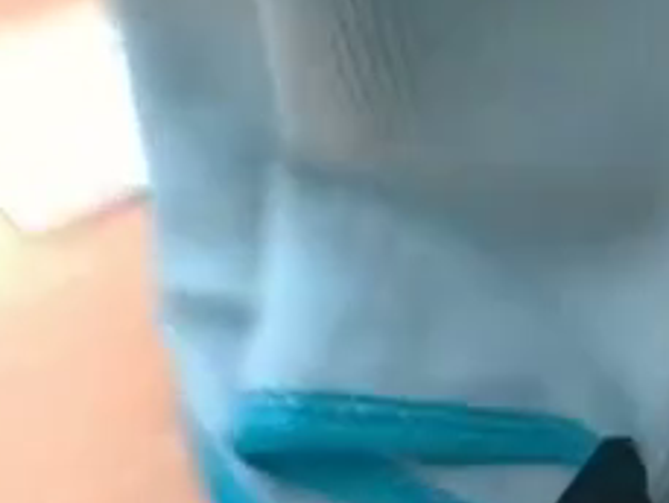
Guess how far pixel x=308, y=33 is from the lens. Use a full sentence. Relative to the camera, pixel x=308, y=33 sits at a depth of 0.11 m.
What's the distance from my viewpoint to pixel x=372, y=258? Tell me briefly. The picture puts pixel x=372, y=258 at a depth of 0.12 m.
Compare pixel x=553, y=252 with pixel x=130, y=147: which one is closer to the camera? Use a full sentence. Looking at pixel x=553, y=252 and pixel x=130, y=147, the camera sits closer to pixel x=553, y=252.
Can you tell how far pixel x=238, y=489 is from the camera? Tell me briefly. From the lens, pixel x=238, y=489 is about 0.13 m away.
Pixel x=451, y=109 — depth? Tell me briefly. Measured from the camera, pixel x=451, y=109 is 0.11 m away.
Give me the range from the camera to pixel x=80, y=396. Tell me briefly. The camera depth at pixel x=80, y=396 is 0.14 m.
